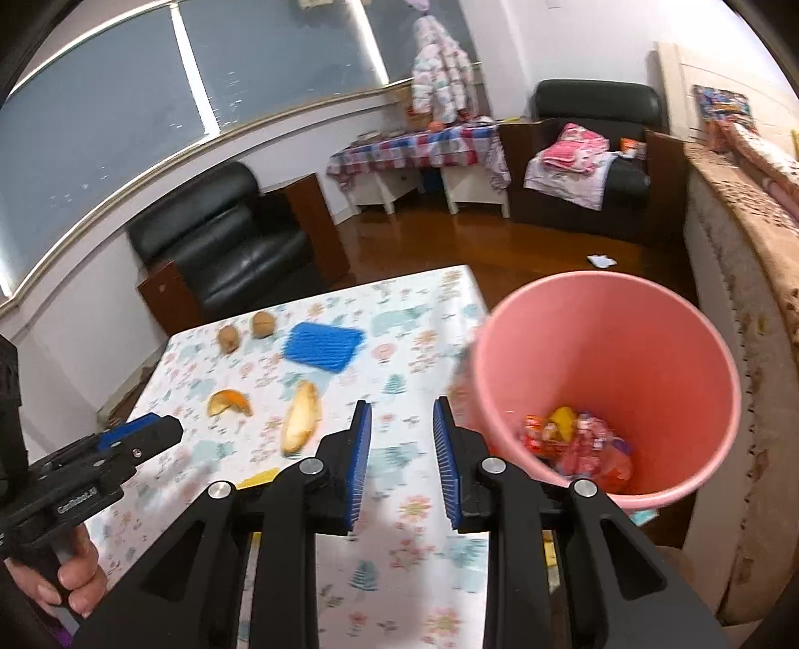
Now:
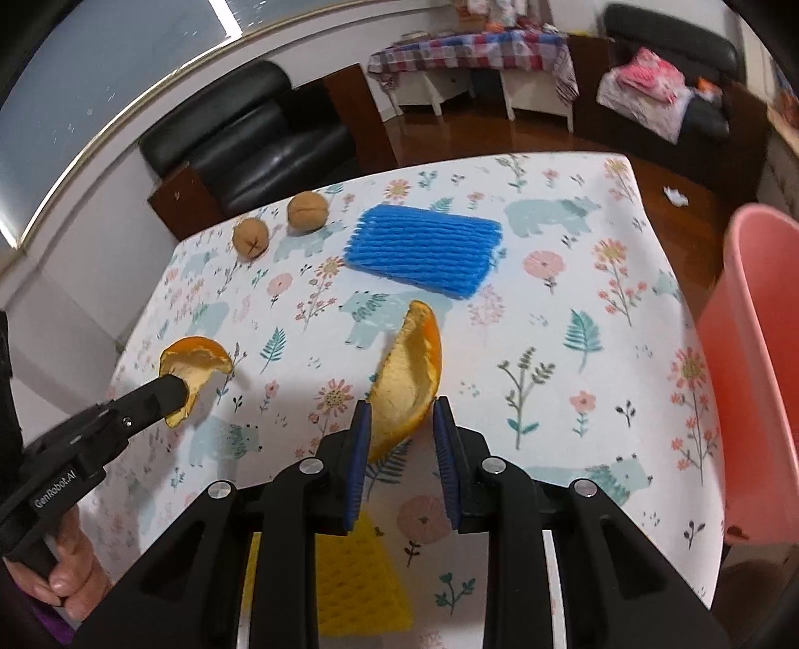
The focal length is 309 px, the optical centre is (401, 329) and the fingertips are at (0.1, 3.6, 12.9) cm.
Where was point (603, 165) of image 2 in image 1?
[441, 278]
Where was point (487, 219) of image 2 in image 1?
[357, 328]
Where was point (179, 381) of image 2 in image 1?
[177, 422]
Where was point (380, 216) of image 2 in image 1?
[301, 329]
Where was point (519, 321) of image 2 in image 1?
[363, 382]
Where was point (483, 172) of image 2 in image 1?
[364, 296]
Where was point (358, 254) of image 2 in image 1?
[289, 351]
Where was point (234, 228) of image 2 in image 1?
[218, 331]
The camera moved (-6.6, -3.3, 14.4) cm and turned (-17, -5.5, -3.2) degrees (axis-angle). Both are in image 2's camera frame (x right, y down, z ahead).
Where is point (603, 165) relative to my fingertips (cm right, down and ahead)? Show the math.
Same point in image 1: (441, 278)
Lens distortion: too large to triangulate
Depth by eye: about 17.2 cm
Right of the camera: about 15.4 cm
Down from the camera: about -12.4 cm
Offset = (right, down, depth) - fingertips = (15.4, -12.4, 17.2) - (0.1, 3.6, 12.9) = (15.3, -16.0, 4.3) cm
Between the fingers? no
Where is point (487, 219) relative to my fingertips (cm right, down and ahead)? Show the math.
Same point in image 1: (357, 328)
Lens distortion: too large to triangulate
Depth by eye: about 16.9 cm
Right of the camera: about 5.1 cm
Down from the camera: about -6.5 cm
Offset = (right, down, depth) - fingertips = (5.1, -6.5, 16.9) - (0.1, 3.6, 12.9) = (5.0, -10.1, 4.0) cm
Between the fingers? no
